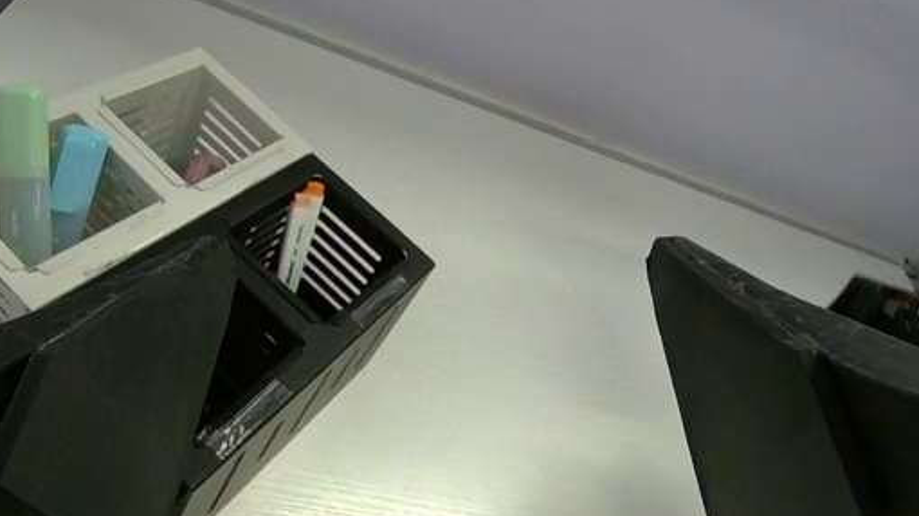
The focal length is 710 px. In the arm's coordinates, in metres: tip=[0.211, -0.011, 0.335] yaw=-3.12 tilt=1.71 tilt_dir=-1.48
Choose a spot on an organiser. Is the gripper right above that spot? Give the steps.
Organiser: pixel (175, 109)
Going straight down, the gripper lands: below the picture
Error right in the picture ≈ -0.100 m
Error up in the picture ≈ 0.271 m
Picture right, in the arm's axes = (cos(yaw), sin(yaw)) = (cos(-3.12), sin(-3.12)) = (-1.000, -0.022)
Picture up, in the arm's axes = (-sin(yaw), cos(yaw)) = (0.022, -1.000)
Move = error right × picture right + error up × picture up = -0.100 × (-1.000, -0.022) + 0.271 × (0.022, -1.000) = (0.106, -0.269) m
Goal = tip + move = (0.211, -0.011) + (0.106, -0.269) = (0.317, -0.280) m
Length of the move = √(0.106² + (-0.269)²) = 0.289 m
Lined up (within 0.02 m)? 0.289 ≥ 0.02, so no
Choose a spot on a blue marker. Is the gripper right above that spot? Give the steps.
Blue marker: pixel (83, 145)
Going straight down, the gripper lands: below the picture
Error right in the picture ≈ -0.126 m
Error up in the picture ≈ 0.182 m
Picture right, in the arm's axes = (cos(yaw), sin(yaw)) = (cos(-3.12), sin(-3.12)) = (-1.000, -0.022)
Picture up, in the arm's axes = (-sin(yaw), cos(yaw)) = (0.022, -1.000)
Move = error right × picture right + error up × picture up = -0.126 × (-1.000, -0.022) + 0.182 × (0.022, -1.000) = (0.130, -0.179) m
Goal = tip + move = (0.211, -0.011) + (0.130, -0.179) = (0.341, -0.190) m
Length of the move = √(0.130² + (-0.179)²) = 0.221 m
Lined up (within 0.02 m)? 0.221 ≥ 0.02, so no
